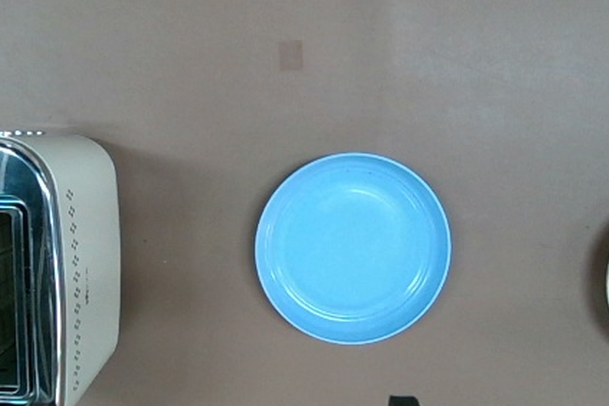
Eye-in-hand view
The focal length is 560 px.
Range to the blue plate? [cm] -> 58.0
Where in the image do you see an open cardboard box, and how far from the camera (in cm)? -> not found
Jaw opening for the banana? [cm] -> banana not visible
